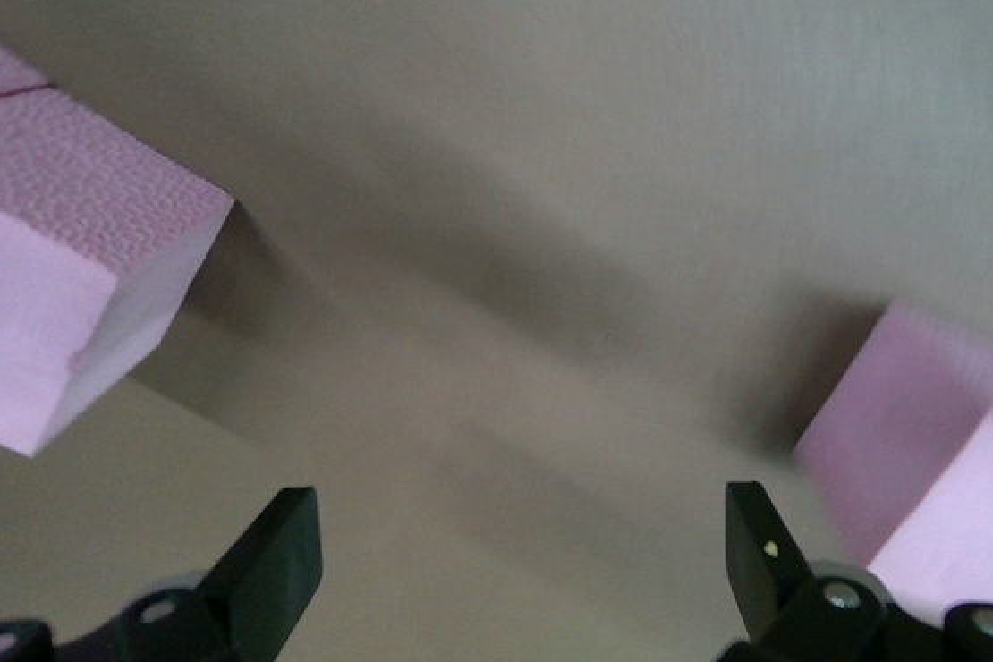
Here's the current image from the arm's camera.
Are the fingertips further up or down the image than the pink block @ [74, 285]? down
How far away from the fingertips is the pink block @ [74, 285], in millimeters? 113
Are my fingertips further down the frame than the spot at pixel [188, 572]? no
